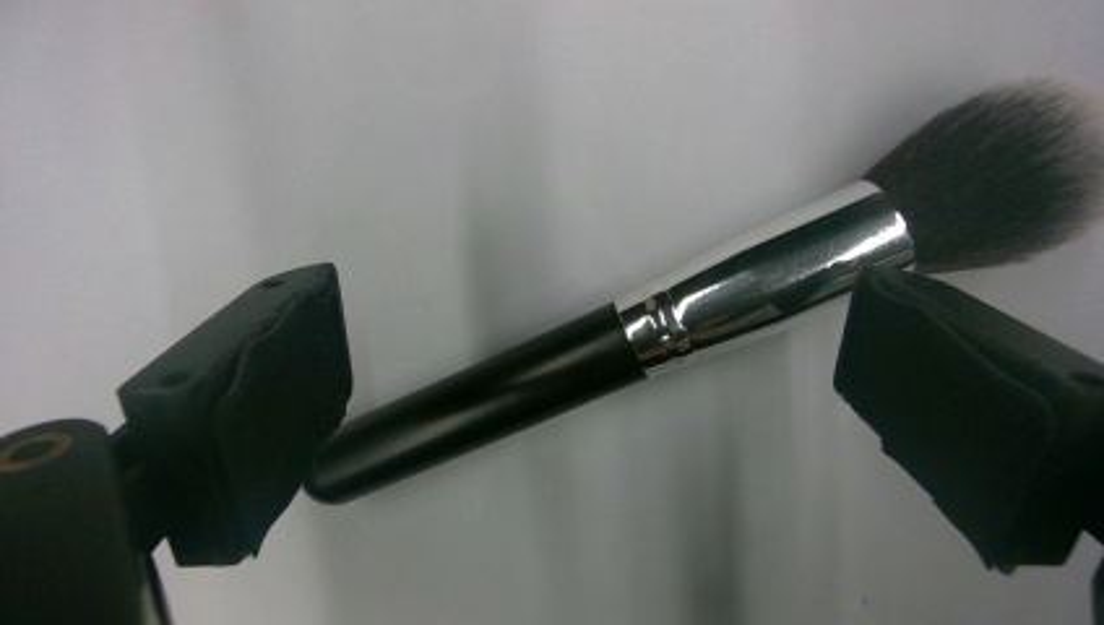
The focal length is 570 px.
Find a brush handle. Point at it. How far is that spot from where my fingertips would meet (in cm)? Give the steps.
Where the fingertips would meet: at (602, 322), depth ≈ 11.2 cm
Brush handle: at (574, 365), depth ≈ 11.3 cm
Ahead = object depth - fingertip depth = 11.3 - 11.2 = 0.1 cm
Right of the fingertips ≈ -0.6 cm
Down from the fingertips ≈ 0.9 cm
Total distance = sqrt(ahead^2 + right^2 + down^2) = sqrt(0.1^2 + (-0.6)^2 + 0.9^2) = 1.1 cm
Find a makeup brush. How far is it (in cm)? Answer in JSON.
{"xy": [980, 194], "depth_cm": 9.4}
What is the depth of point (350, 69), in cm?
12.3
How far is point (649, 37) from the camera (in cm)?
11.5
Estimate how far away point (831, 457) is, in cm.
12.3
